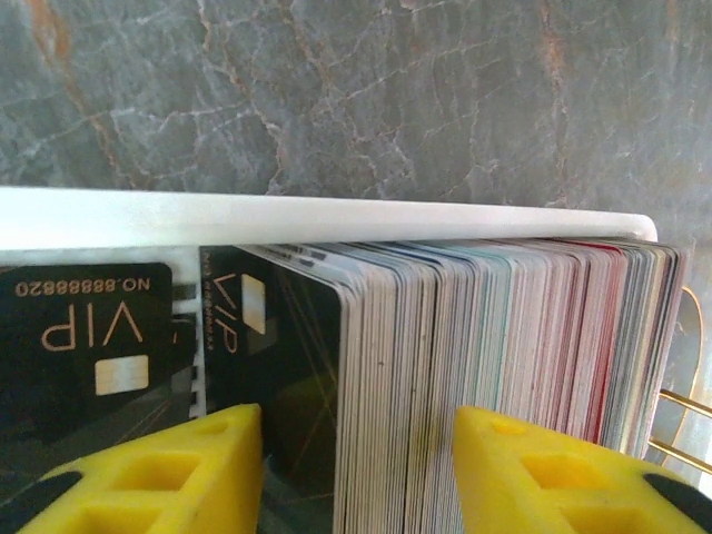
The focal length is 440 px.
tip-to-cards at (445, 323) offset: Right 1 in, up 1 in, forward 0 in
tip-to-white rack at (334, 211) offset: Left 0 in, up 2 in, forward 0 in
